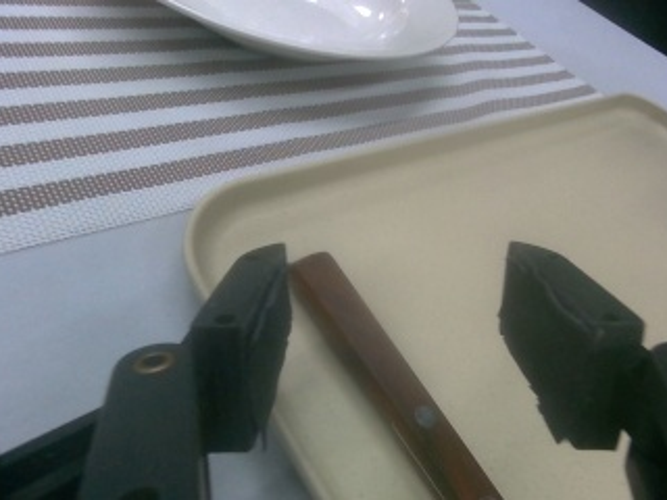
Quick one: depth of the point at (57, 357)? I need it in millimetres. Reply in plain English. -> It's about 123 mm away.
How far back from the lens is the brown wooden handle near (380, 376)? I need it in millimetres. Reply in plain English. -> Somewhere near 130 mm.
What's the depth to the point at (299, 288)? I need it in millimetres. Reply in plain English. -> 148 mm from the camera.
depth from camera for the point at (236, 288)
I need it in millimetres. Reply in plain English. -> Estimated at 81 mm.
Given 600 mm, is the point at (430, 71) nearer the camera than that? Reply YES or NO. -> YES
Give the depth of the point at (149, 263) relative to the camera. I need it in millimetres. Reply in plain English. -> That's 149 mm.
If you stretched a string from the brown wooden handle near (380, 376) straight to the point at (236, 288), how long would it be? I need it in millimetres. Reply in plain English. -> I'd say 64 mm.
